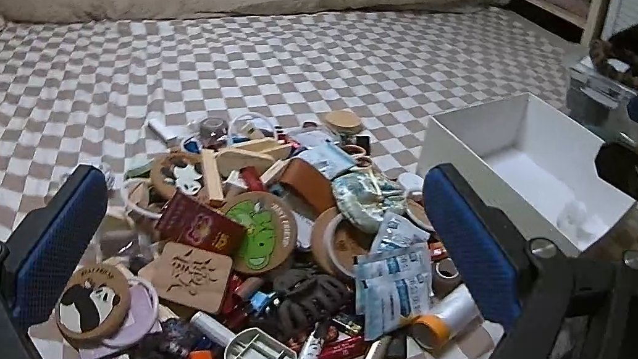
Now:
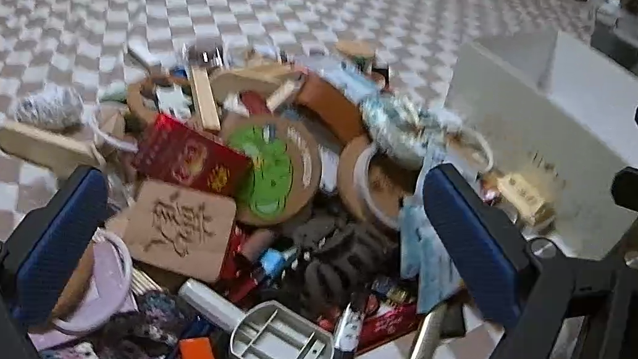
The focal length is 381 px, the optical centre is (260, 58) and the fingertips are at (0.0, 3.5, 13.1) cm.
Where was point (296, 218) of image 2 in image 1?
[278, 269]
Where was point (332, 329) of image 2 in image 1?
[298, 348]
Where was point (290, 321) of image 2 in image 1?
[267, 342]
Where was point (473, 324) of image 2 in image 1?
[414, 352]
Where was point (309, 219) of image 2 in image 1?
[289, 269]
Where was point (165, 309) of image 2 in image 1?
[181, 331]
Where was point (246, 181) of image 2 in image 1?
[241, 242]
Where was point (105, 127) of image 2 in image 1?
[134, 197]
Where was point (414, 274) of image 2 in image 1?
[363, 312]
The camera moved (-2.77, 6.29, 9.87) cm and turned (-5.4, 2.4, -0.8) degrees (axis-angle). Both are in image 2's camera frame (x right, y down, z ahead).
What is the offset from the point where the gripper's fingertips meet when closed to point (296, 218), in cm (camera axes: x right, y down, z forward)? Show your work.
Same point in image 1: (278, 269)
Lens distortion: significant, but it mostly cancels in the depth
Without the rotation = (278, 269) rotated by (5.4, -2.4, 0.8) degrees = (259, 224)
Disparity in x = 259 - 296 = -37 px
Pixels from centre = 259 - 260 = -1 px
Depth = (focal length * move right - pixels from centre * move ahead) / disparity = (381 * (-2.77) - (-1) * 9.87) / (-37) = (-1055.37 - (-9.87)) / (-37) = -1045.5 / (-37) = 28.3 cm
Right of the camera ≈ 2.9 cm
Down from the camera ≈ 12.8 cm
From the fingertips = (right, down, depth) - fingertips = (2.9, 12.8, 28.3) - (0.0, 3.5, 13.1) = (2.9, 9.3, 15.2) cm
Between the fingers? no
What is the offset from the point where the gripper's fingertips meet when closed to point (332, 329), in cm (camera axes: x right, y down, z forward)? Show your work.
Same point in image 1: (298, 348)
Lens distortion: too large to triangulate
Depth by eye ≈ 20.5 cm
Right of the camera ≈ 4.8 cm
Down from the camera ≈ 18.2 cm
From the fingertips = (right, down, depth) - fingertips = (4.8, 18.2, 20.5) - (0.0, 3.5, 13.1) = (4.8, 14.7, 7.4) cm
Between the fingers? no
